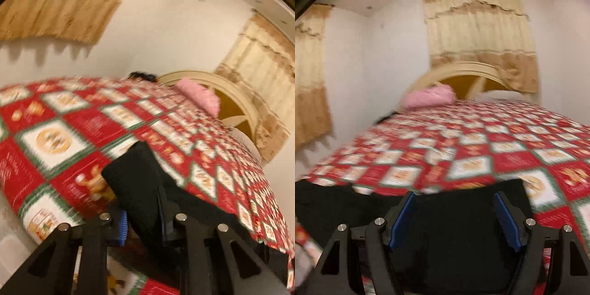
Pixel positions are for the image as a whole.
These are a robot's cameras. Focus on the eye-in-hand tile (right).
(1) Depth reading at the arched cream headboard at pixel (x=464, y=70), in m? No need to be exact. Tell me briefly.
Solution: Roughly 1.6 m from the viewpoint.
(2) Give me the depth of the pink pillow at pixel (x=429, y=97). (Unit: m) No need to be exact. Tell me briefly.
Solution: 1.4 m.
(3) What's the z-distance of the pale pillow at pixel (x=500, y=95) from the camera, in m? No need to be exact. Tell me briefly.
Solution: Roughly 1.3 m from the viewpoint.
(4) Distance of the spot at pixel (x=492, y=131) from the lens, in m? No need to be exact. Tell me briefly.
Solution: I'd estimate 0.5 m.
